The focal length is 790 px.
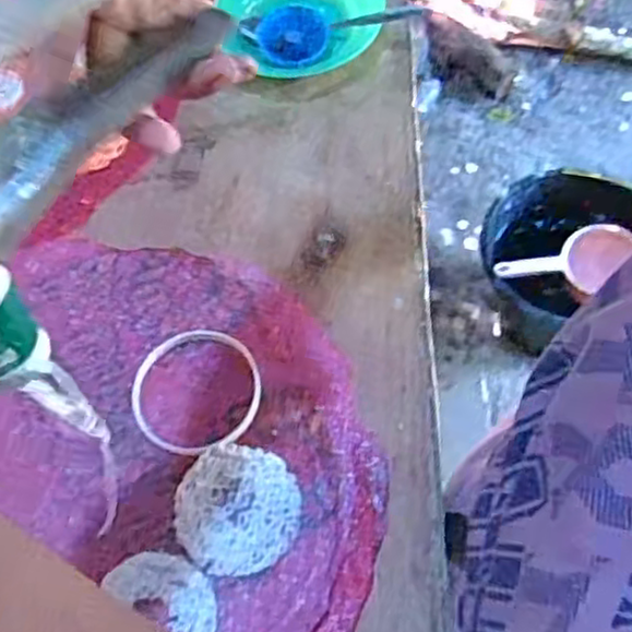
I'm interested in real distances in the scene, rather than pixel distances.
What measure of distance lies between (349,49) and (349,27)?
0.02 metres

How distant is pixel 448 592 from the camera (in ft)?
1.61

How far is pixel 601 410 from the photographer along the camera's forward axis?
12.73 inches

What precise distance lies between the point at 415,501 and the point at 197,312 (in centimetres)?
20.9

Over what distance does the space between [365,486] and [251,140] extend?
313mm

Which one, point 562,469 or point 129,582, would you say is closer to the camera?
point 562,469

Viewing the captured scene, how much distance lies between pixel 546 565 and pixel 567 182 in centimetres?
121.9

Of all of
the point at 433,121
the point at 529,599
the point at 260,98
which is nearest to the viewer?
the point at 529,599

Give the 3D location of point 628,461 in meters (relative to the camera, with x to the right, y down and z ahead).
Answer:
(0.120, 0.056, 0.308)

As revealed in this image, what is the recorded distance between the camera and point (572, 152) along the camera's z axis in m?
1.80

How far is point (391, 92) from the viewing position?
67.2 cm

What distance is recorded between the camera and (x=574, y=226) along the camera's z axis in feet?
4.71

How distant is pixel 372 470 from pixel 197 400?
5.17 inches

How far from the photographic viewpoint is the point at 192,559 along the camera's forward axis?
500mm

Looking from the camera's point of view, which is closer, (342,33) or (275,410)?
(275,410)

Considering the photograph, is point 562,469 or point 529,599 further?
point 562,469

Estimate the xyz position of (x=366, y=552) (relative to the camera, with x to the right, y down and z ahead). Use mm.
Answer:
(31, 148, 501)

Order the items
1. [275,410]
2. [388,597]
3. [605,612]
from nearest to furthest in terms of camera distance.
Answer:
1. [605,612]
2. [388,597]
3. [275,410]

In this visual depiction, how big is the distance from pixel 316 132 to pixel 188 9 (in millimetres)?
332

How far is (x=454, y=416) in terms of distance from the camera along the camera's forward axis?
148.3cm

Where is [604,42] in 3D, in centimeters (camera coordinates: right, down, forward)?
(70.1, -66.6, 188.6)

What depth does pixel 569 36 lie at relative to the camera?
189.6 centimetres

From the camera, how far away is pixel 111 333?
0.59 metres
